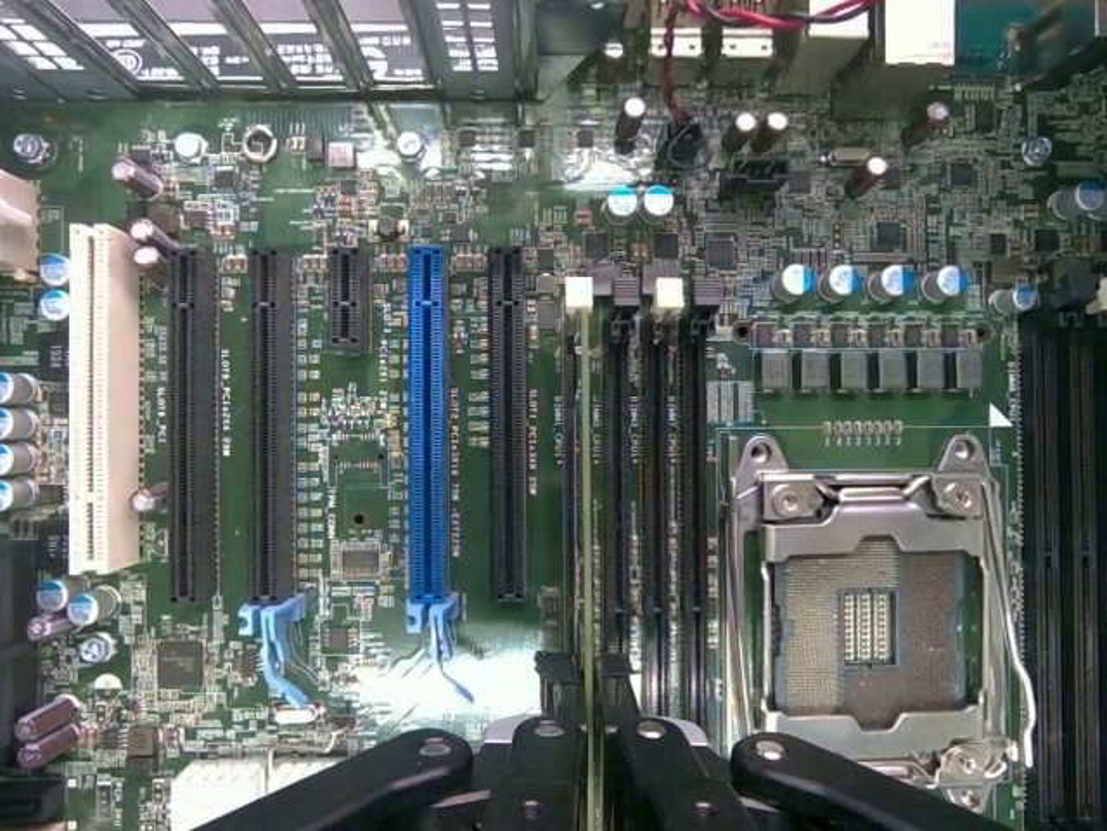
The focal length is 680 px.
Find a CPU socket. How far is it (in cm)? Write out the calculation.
Pixel: (867, 608)
Edges: (729, 622), (1016, 622)
Size in the image = 1016 - 729 = 287 px
Actual size ≈ 7.6 cm
Depth = focal length * actual size / size in the image = 680 * 7.6 / 287 = 18.0 cm
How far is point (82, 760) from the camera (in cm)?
17.7
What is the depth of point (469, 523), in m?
0.180
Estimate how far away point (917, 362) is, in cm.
17.8
